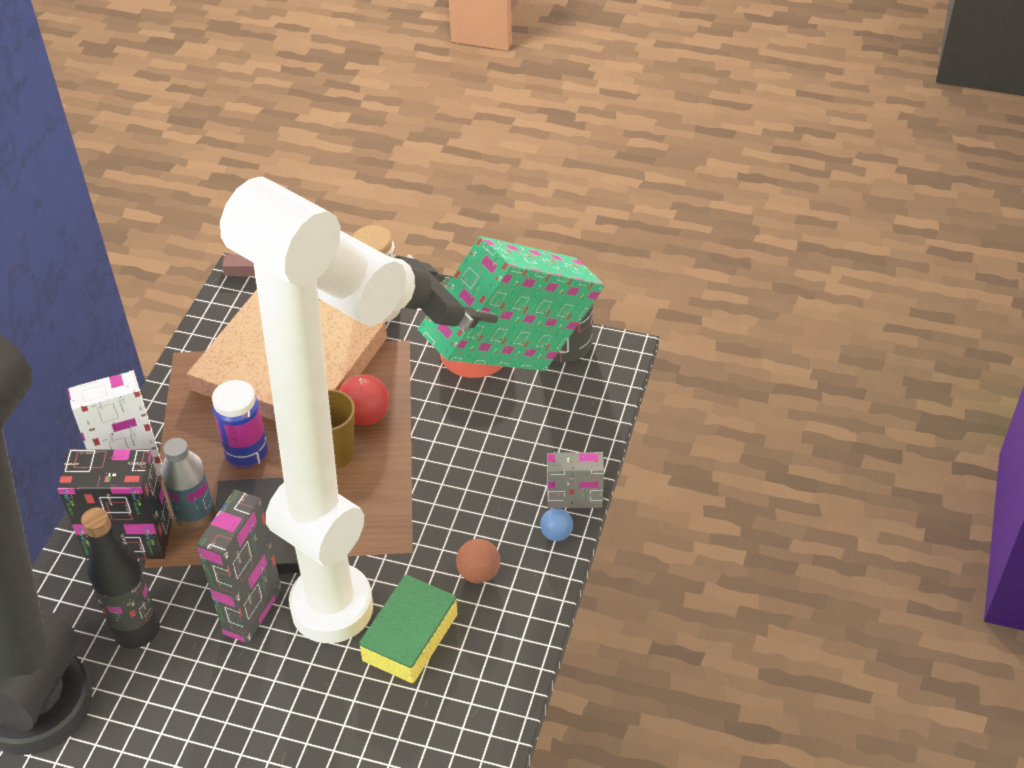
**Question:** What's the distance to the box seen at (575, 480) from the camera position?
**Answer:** ~6.4 feet

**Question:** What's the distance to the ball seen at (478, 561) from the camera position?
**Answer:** ~6.2 feet

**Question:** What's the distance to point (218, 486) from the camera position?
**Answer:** ~6.6 feet

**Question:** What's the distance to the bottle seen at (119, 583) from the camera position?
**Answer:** ~5.8 feet

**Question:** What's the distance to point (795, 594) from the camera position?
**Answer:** ~8.7 feet

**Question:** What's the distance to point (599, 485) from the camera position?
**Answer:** ~6.4 feet

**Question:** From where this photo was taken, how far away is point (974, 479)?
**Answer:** ~9.2 feet

